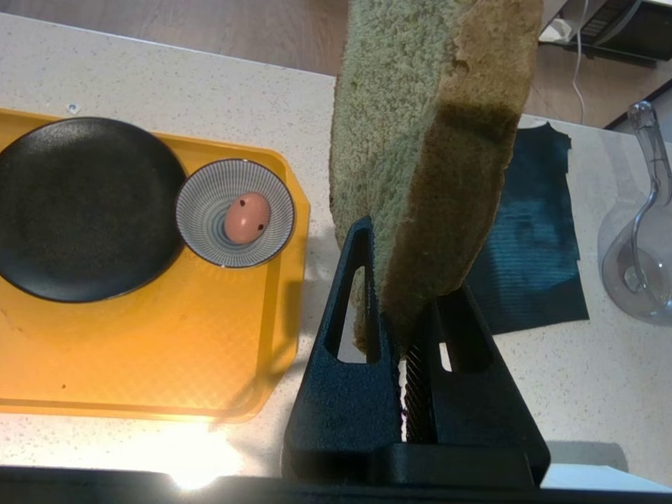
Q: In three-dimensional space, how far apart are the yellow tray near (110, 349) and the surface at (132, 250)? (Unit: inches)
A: 3.8 in
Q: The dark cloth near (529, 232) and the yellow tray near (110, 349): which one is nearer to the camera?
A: The yellow tray
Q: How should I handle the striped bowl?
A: Lift it gently by the rim and keep it level so the egg-shaped object inside doesn't roll out.
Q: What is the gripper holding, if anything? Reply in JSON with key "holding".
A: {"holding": "slice of bread"}
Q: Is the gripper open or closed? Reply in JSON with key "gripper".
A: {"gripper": "closed"}
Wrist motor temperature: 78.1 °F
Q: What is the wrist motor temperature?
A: 78.1 °F
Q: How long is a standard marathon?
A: About 42.2 km
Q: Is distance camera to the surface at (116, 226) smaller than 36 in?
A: Yes
